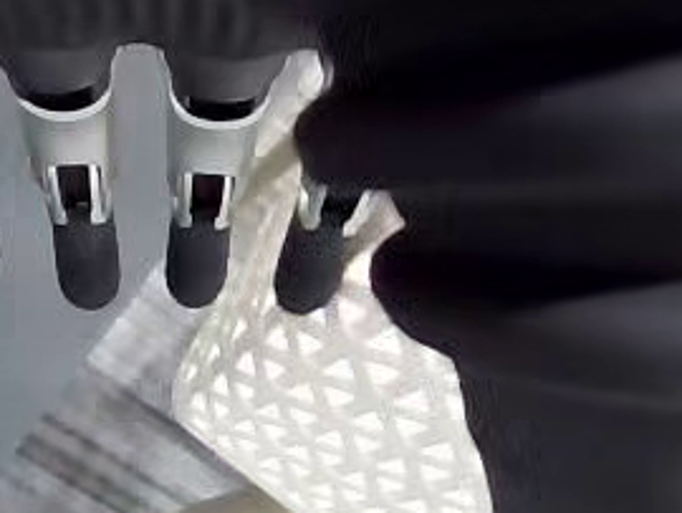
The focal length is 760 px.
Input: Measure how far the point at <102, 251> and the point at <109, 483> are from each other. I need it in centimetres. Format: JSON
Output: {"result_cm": 53.8}
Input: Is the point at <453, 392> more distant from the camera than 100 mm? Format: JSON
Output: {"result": true}
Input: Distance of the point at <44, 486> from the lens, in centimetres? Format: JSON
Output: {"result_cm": 59.8}
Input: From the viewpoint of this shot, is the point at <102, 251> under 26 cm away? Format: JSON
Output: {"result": true}
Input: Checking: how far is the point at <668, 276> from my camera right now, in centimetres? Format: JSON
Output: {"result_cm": 5.8}
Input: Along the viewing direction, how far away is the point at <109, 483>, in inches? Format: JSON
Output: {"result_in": 24.7}
